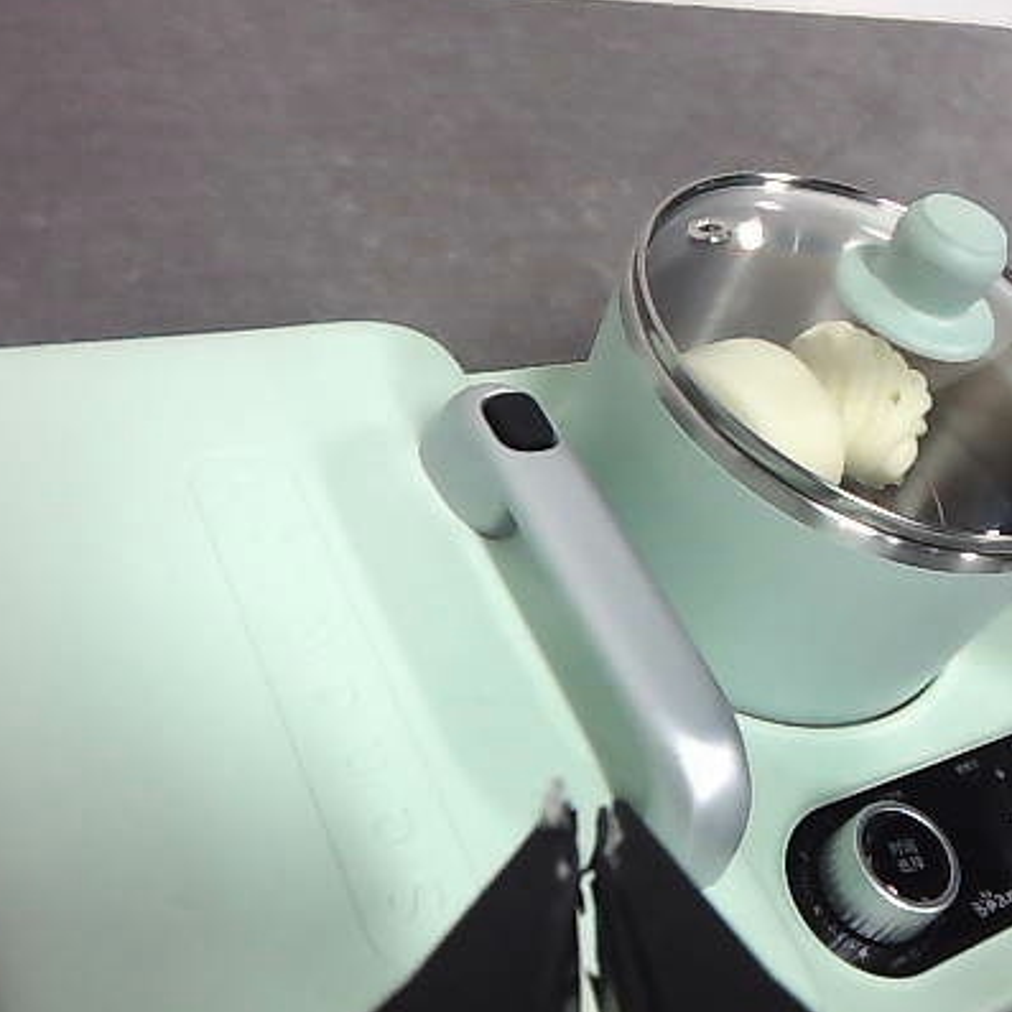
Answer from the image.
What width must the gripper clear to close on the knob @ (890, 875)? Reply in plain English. Somewhere near 0.037 metres.
